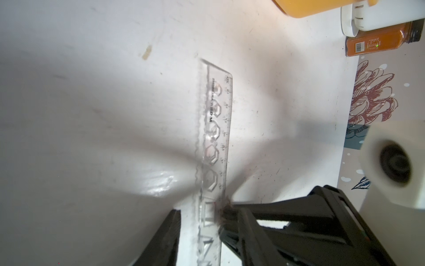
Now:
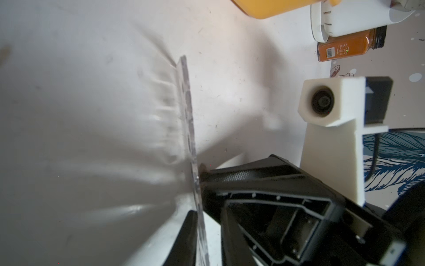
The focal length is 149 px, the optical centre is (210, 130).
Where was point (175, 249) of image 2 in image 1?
on the gripper
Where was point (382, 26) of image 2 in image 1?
[418, 19]
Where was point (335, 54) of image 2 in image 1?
[364, 49]
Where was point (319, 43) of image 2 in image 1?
[347, 38]
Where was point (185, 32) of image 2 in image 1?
[241, 32]
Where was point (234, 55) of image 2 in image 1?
[274, 51]
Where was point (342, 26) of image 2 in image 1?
[375, 20]
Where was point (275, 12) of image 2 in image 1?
[313, 12]
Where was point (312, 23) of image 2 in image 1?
[342, 18]
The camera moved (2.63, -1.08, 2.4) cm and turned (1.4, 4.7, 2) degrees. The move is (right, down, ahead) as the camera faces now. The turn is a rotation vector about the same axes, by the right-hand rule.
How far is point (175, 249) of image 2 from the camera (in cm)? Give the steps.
In image 1: it moves with the camera, so can't triangulate
Estimated depth ≈ 6.3 cm
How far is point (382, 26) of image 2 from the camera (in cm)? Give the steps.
In image 1: (418, 19)
Lens distortion: small, but non-square pixels can throw off triangulation
Estimated depth ≈ 26.9 cm
